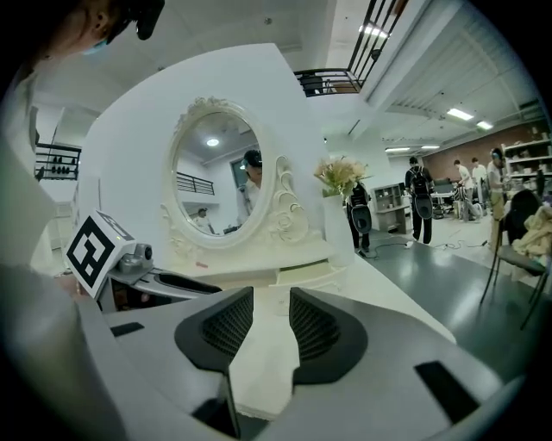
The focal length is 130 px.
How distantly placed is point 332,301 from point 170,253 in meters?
0.71

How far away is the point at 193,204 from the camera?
547 mm

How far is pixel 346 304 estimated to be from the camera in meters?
0.07

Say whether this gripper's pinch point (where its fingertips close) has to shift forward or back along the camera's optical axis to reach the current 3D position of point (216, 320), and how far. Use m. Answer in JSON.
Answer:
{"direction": "back", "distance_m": 0.046}

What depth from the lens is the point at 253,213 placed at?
45.2cm

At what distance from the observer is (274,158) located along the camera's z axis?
1.386ft

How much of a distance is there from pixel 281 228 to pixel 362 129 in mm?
3341

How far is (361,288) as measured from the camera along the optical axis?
0.858 ft

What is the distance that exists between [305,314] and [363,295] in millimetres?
258

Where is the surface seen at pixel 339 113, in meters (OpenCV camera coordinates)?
(1.198, -2.031, 1.813)

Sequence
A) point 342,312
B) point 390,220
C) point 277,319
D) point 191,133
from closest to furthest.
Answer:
1. point 342,312
2. point 277,319
3. point 191,133
4. point 390,220

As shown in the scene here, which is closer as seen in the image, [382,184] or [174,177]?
[174,177]

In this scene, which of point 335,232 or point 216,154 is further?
point 216,154

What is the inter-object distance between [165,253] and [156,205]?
0.813 ft

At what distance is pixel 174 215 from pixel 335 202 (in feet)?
2.16

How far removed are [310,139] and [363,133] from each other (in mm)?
3448

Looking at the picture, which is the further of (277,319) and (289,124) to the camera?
(289,124)

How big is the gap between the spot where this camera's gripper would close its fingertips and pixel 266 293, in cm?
30.3

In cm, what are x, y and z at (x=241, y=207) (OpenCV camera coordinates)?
(-13.4, -6.7, 51.5)

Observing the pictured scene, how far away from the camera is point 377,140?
252.6 cm

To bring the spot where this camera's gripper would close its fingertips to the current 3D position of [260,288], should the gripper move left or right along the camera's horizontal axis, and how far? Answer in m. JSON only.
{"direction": "left", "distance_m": 0.036}

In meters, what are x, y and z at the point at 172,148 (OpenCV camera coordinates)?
(-0.484, -0.360, 0.478)

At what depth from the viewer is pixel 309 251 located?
1.236 feet

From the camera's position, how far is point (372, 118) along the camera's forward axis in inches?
69.91

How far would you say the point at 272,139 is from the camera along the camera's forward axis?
1.420 ft

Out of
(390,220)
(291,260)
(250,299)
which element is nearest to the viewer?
(250,299)

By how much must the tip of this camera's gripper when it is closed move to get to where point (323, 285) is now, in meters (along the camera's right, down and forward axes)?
(0.108, 0.073, 0.133)
